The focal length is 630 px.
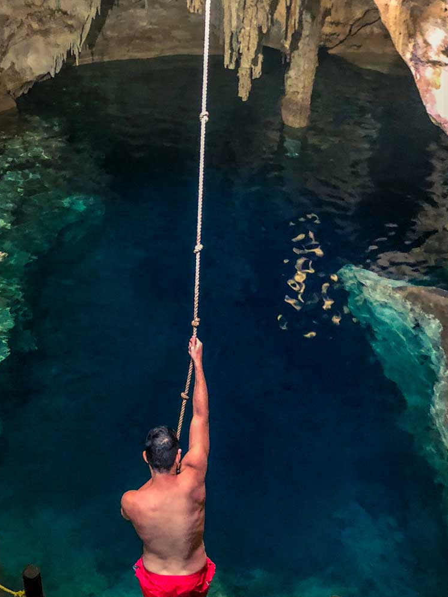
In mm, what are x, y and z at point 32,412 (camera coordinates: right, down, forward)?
(-1975, 1174, 6378)

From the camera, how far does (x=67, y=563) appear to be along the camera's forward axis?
507 cm

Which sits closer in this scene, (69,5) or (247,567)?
(247,567)

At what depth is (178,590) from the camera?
3130mm

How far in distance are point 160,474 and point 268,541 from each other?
2.76 m

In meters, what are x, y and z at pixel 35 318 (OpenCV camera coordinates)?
(-2.30, 0.25, 7.53)

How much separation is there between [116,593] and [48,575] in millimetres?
567

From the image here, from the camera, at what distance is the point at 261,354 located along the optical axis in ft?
24.0

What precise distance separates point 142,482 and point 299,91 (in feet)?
26.2

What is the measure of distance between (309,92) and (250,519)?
27.0ft

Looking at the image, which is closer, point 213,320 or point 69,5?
point 213,320

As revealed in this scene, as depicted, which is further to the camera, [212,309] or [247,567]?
[212,309]

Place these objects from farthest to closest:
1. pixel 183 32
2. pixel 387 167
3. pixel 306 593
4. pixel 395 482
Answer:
pixel 183 32
pixel 387 167
pixel 395 482
pixel 306 593

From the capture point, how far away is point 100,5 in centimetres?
1336

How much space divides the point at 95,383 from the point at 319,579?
3.03m

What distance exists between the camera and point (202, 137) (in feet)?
12.3

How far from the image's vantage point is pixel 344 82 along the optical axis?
14.3 metres

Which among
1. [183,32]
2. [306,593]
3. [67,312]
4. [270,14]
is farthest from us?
[183,32]

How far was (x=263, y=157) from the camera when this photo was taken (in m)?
11.3

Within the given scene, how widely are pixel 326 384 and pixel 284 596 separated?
253 cm

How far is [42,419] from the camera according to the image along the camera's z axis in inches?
249

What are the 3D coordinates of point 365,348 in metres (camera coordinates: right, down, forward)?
(1.66, 0.59, 7.50)

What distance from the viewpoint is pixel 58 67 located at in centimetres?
1255
